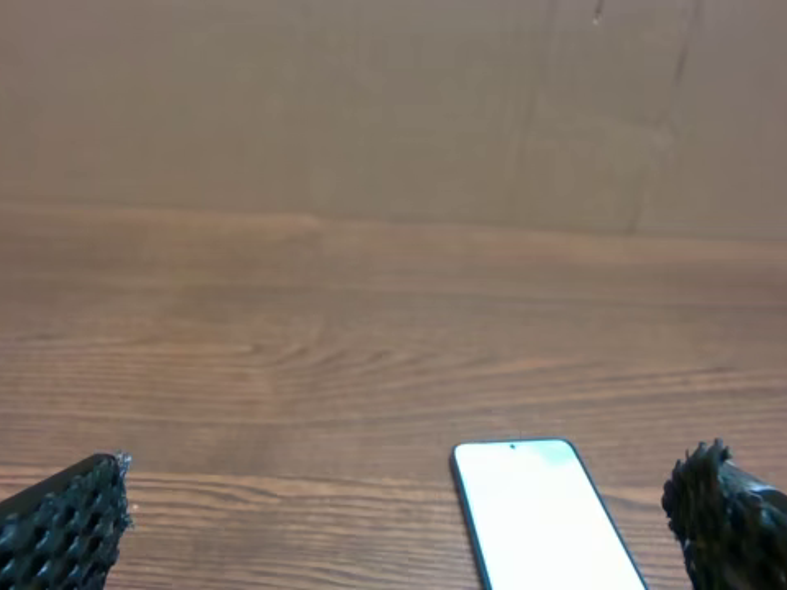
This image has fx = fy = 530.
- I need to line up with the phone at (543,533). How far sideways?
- Should be 8.4 centimetres to the right.
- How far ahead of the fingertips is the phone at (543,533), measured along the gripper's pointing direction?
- About 12.4 centimetres along the axis.
